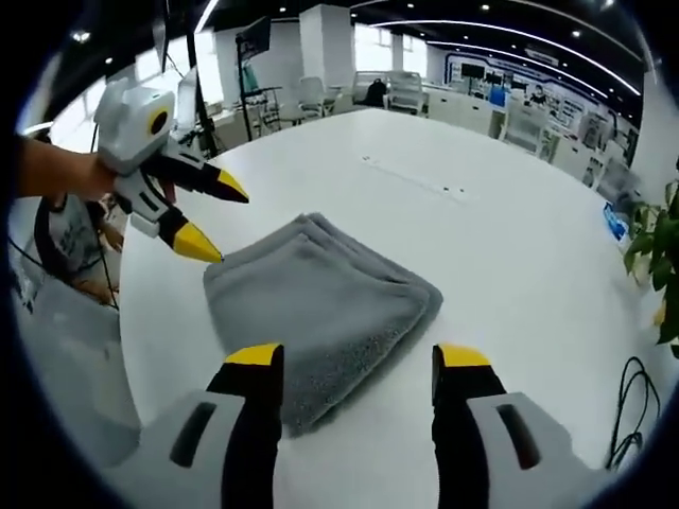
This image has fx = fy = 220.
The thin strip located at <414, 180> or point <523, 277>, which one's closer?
Point <523, 277>
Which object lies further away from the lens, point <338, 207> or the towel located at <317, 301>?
Point <338, 207>
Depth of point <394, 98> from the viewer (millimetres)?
2385 mm
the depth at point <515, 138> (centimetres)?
168.5 cm
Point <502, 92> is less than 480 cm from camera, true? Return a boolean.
True
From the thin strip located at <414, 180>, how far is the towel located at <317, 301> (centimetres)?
31.8 cm
